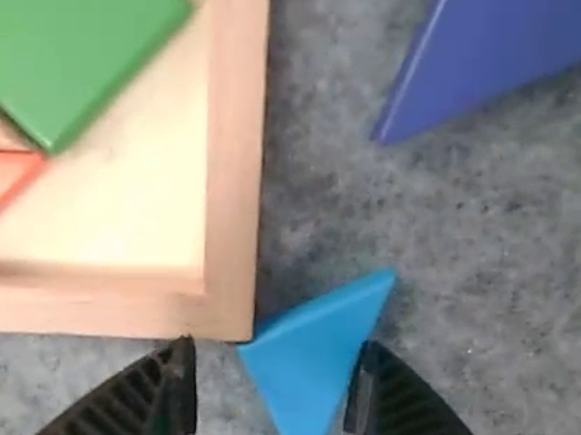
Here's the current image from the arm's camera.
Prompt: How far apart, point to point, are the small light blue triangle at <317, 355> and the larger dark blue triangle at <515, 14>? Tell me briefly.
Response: I get 7.2 cm.

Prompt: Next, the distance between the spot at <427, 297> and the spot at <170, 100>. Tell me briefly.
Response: I get 6.6 cm.

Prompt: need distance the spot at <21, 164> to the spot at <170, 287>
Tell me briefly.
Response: Best guess: 3.7 cm.

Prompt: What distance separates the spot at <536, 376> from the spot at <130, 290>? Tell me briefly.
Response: Estimated: 8.8 cm.

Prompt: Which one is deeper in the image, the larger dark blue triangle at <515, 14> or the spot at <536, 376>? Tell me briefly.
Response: Looks like the spot at <536, 376>.

